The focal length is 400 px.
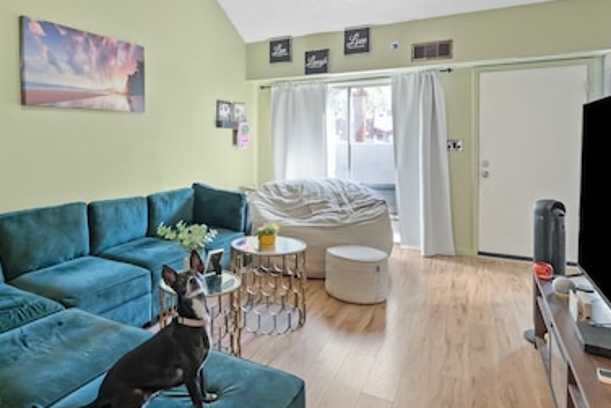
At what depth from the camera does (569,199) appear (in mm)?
4528

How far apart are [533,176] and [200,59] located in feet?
12.2

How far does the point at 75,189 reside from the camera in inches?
112

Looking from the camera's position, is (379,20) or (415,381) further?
(379,20)

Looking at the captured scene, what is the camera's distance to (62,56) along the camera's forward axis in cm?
256

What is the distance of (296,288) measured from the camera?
361 centimetres

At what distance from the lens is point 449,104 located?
478cm

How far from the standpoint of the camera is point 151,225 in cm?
346

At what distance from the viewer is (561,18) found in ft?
13.6

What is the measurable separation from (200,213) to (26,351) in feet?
8.20

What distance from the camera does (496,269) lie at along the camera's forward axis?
14.9 ft

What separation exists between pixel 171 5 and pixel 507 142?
3786mm

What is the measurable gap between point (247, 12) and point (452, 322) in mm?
3847

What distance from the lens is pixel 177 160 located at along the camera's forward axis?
398cm

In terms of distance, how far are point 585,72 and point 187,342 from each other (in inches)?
183

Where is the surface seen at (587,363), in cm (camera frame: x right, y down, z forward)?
(95, 53, 173)

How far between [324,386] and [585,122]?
73.6 inches

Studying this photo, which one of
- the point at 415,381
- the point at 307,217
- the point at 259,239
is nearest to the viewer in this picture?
the point at 415,381

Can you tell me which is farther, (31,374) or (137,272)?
(137,272)

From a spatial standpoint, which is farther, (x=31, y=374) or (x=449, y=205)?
(x=449, y=205)

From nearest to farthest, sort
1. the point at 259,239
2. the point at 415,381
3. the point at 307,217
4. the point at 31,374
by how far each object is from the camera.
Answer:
the point at 31,374 < the point at 415,381 < the point at 259,239 < the point at 307,217

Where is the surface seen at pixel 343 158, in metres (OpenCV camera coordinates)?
(0.44, -0.63, 5.43)

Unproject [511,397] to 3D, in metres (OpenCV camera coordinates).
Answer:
(0.98, 0.94, 2.42)
